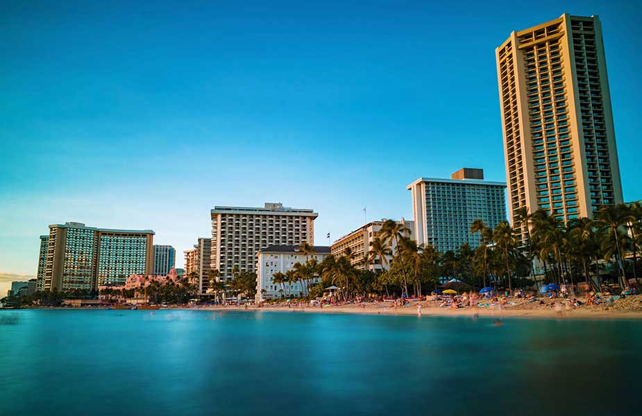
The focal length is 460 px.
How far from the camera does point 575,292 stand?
56.6 metres

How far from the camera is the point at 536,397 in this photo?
13.9m

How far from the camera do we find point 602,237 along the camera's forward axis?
55219 millimetres

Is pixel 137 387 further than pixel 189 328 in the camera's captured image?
No

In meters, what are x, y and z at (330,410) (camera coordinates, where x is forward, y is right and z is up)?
(13.59, 0.27, -5.95)

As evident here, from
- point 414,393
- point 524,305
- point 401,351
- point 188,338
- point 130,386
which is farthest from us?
point 524,305

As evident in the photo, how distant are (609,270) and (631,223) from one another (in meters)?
22.5

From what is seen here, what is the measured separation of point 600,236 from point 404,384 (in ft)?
163

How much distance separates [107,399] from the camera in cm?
1595

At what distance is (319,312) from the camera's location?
7900 centimetres

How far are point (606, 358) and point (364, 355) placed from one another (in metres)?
11.1

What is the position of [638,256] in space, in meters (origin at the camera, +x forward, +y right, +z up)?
(71.75, 49.35, -7.60)

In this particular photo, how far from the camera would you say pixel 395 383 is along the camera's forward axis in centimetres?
1698

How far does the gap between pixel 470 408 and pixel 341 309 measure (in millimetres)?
64601

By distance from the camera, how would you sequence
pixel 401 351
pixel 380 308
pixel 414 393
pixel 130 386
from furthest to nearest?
1. pixel 380 308
2. pixel 401 351
3. pixel 130 386
4. pixel 414 393

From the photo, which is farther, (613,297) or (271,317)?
(271,317)

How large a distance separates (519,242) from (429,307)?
23.9 m

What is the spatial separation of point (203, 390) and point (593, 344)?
1960 centimetres

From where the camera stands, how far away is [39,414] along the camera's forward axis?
14.3m

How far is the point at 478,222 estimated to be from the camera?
74.2 metres

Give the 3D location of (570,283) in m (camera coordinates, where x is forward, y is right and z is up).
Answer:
(72.50, 39.09, -11.81)

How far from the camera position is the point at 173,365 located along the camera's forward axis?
76.4 feet

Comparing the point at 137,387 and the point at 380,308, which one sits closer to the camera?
the point at 137,387
